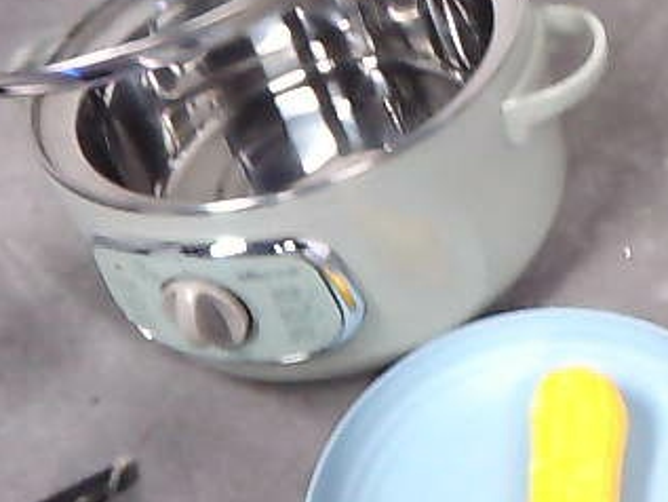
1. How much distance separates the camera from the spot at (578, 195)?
Approx. 0.517m.
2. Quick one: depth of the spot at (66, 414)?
Approx. 0.517m.
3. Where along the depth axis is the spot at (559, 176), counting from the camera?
Approx. 0.468m.
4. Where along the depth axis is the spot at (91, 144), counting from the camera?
Approx. 0.479m.
